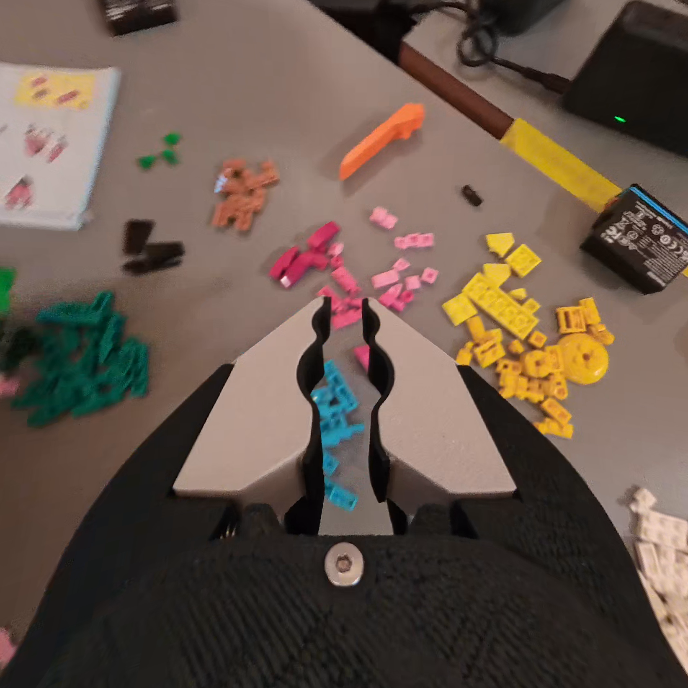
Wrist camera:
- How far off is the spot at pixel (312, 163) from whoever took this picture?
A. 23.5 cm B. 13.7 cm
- A. 23.5 cm
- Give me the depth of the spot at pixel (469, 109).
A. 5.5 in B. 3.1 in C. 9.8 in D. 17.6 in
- C. 9.8 in
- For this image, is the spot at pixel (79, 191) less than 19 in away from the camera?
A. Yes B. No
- A. Yes
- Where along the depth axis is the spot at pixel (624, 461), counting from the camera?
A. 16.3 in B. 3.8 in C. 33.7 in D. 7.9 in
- D. 7.9 in
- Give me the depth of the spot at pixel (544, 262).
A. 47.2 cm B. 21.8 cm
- B. 21.8 cm
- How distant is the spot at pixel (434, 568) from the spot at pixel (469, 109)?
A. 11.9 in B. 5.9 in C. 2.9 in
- A. 11.9 in
